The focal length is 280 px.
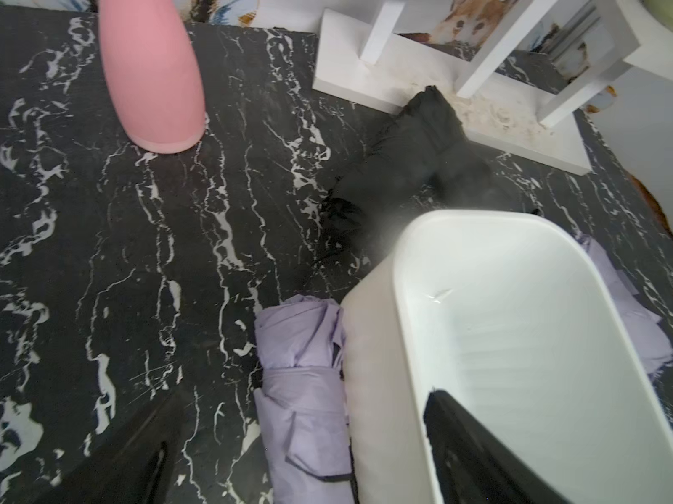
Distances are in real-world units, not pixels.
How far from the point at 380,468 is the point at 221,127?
1.075ft

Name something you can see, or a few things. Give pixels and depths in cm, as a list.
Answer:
- lilac folded umbrella [304, 393]: 19.7 cm

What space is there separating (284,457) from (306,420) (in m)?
0.025

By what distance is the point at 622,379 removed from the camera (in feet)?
0.684

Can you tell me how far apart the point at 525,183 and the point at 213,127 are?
44.0cm

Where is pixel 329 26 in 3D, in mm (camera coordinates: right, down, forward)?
(-12, -306, 404)

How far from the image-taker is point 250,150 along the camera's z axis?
308mm

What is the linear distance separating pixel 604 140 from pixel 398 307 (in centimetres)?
66.0

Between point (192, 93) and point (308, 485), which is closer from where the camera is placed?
point (308, 485)

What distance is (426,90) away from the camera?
1.140 feet

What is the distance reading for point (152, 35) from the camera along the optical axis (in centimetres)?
18.8

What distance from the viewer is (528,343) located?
256 millimetres

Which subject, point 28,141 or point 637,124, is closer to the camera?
point 28,141

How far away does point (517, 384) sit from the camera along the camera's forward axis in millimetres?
262

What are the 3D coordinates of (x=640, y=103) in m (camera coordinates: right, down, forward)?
(0.551, -0.256, 0.577)

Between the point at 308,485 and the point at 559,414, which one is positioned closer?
the point at 308,485

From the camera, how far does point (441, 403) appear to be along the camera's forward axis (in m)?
0.091

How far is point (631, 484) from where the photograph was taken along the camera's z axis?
20.1 cm
